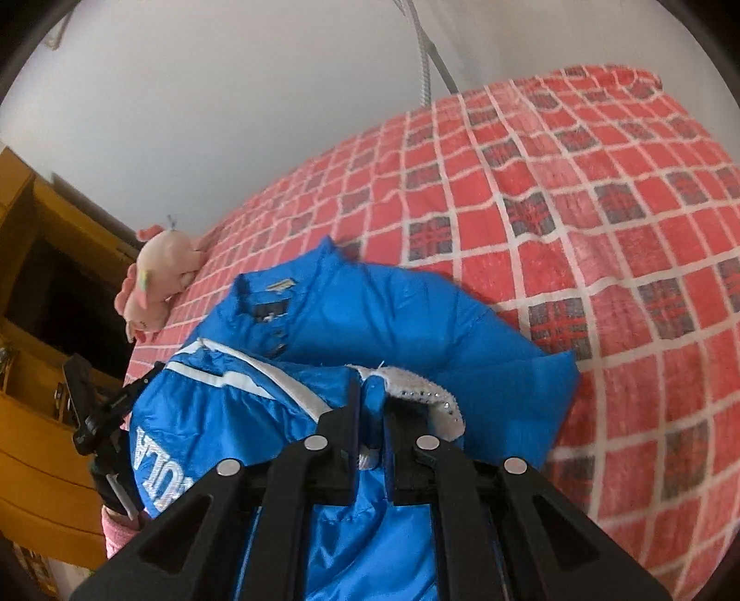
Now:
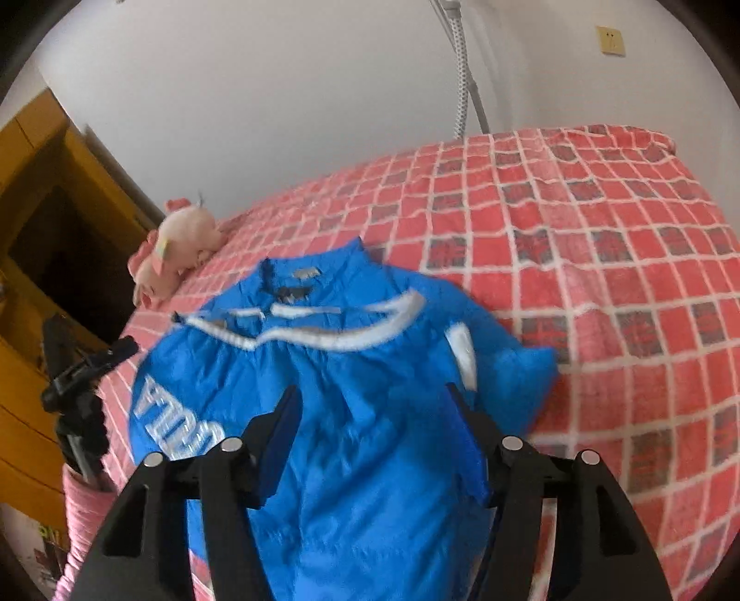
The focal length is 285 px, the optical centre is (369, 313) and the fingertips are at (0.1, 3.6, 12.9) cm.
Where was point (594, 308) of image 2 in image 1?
[611, 283]
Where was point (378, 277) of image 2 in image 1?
[354, 279]
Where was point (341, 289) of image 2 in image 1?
[316, 299]
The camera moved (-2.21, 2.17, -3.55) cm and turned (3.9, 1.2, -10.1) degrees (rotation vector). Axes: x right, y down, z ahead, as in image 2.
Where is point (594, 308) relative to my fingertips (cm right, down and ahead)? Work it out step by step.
In image 1: (611, 283)
Lens distortion: too large to triangulate
Depth ≈ 17.6 cm
Right of the camera ≈ 18.0 cm
Down from the camera ≈ -0.5 cm
Offset = (right, down, depth) - fingertips = (18.0, -0.5, 17.6) - (0.1, 3.6, 12.9) = (17.9, -4.1, 4.7) cm
Would the fingertips close on that exact spot? no
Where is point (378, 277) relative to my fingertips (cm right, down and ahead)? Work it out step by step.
In image 1: (354, 279)
Lens distortion: small
With the camera's turn undone = (354, 279) rotated by (-3.9, -1.2, 10.1) degrees = (353, 296)
Parallax in x = 353 - 378 = -25 px
Pixels from centre = 353 - 369 = -16 px
Depth = (focal length · move right - pixels from centre · move ahead) / parallax = (285 · (-2.21) - (-16) · (-3.55)) / (-25) = (-629.85 - 56.8) / (-25) = -686.65 / (-25) = 27.5 cm
Right of the camera = (x - centre x) · depth / focal length = (378 - 369) · 27.5 / 285 = 0.9 cm
Down from the camera = (y - centre y) · depth / focal length = (277 - 313) · 27.5 / 285 = -3.5 cm
Offset = (right, down, depth) - fingertips = (0.9, -3.5, 27.5) - (0.1, 3.6, 12.9) = (0.8, -7.1, 14.6) cm
Would the fingertips close on that exact spot? no
